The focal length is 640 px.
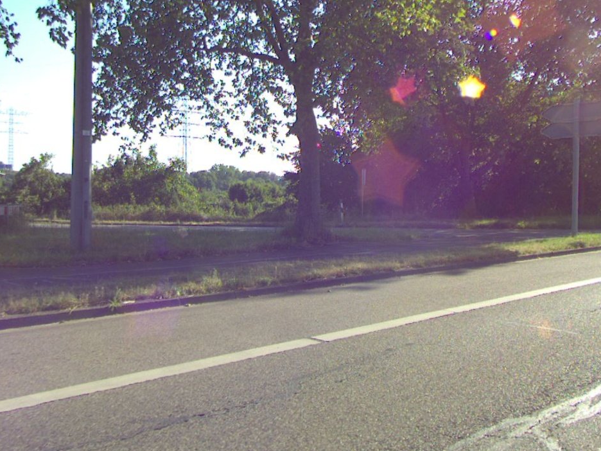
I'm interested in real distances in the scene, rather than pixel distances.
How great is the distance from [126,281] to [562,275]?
7.98m

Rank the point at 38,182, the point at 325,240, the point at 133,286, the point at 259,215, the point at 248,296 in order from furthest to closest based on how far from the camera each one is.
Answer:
the point at 38,182 > the point at 259,215 > the point at 325,240 > the point at 248,296 > the point at 133,286

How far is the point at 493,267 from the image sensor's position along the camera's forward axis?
44.4 ft

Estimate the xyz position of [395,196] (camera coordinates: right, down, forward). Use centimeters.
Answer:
(557, -169, 3890)

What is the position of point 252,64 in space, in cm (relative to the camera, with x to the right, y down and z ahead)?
(-171, -538, 2192)

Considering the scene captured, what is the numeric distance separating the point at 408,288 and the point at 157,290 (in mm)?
4029

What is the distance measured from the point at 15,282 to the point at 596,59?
3438 cm

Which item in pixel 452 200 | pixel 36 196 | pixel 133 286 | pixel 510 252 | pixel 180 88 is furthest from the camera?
pixel 452 200

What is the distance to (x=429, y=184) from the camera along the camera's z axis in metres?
39.4

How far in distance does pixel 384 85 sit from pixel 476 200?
2463cm

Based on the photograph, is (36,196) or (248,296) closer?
(248,296)

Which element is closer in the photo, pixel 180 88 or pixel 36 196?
pixel 180 88

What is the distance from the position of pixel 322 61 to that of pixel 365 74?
82.1 inches

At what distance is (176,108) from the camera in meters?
21.0

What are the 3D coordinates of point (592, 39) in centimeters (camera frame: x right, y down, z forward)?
(1397, -868, 3227)

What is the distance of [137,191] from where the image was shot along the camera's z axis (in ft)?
128

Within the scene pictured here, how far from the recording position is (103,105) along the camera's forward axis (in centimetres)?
2005

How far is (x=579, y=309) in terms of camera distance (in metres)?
8.98

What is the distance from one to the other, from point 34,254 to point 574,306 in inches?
377

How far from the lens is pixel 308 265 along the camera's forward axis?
11549 millimetres

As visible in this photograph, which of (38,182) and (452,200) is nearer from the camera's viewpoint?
(38,182)

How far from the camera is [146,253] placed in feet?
45.1

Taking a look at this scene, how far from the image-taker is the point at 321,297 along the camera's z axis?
30.3ft
